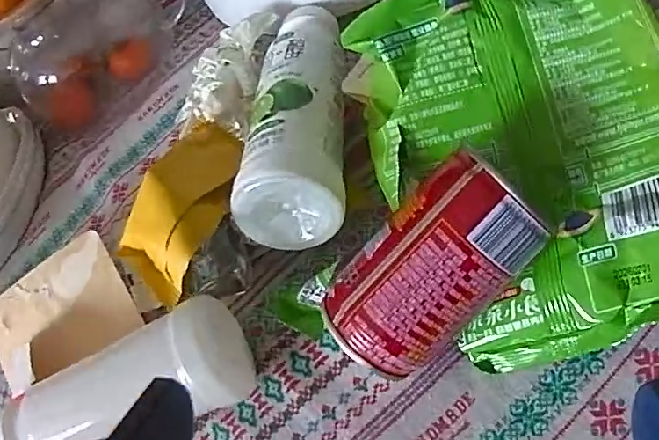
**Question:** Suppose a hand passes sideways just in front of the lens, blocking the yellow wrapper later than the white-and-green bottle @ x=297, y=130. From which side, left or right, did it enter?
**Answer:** right

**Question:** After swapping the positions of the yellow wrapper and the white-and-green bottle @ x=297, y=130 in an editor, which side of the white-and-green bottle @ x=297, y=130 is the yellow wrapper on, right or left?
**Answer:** right

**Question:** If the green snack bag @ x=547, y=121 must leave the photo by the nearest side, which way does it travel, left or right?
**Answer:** right

